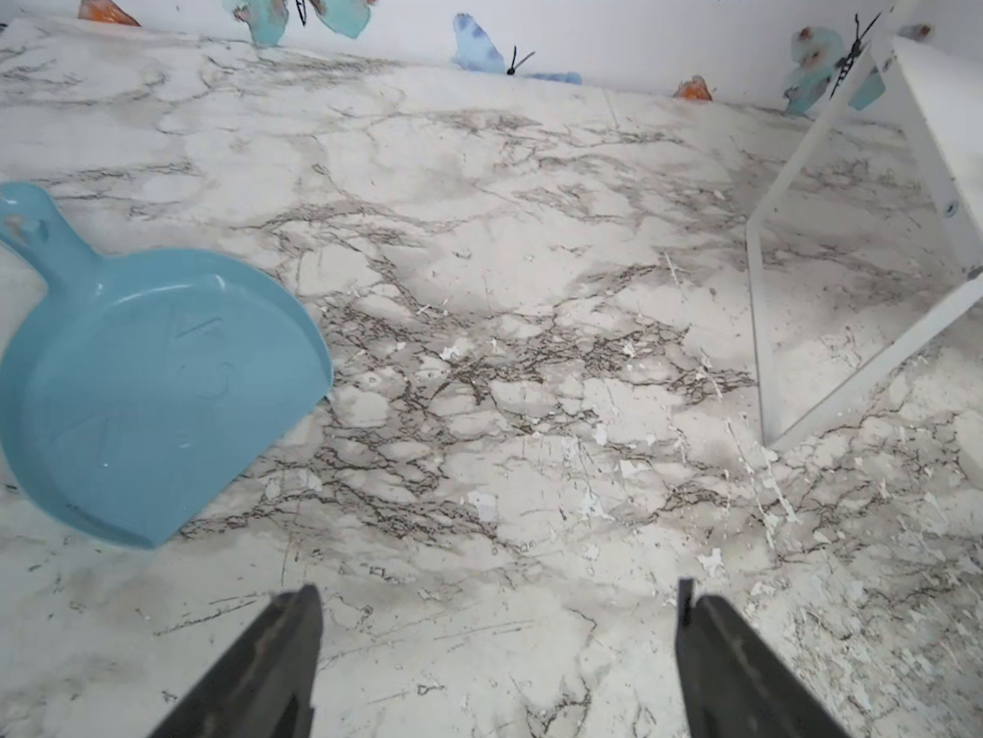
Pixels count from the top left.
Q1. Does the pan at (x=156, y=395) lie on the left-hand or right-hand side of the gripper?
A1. Easy: left.

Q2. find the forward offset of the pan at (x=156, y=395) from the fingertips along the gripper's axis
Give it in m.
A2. 0.173 m ahead.

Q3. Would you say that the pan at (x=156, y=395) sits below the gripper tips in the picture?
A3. No.

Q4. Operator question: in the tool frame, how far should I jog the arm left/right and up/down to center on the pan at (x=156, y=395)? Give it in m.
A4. Move 0.174 m to the left and 0.083 m down.

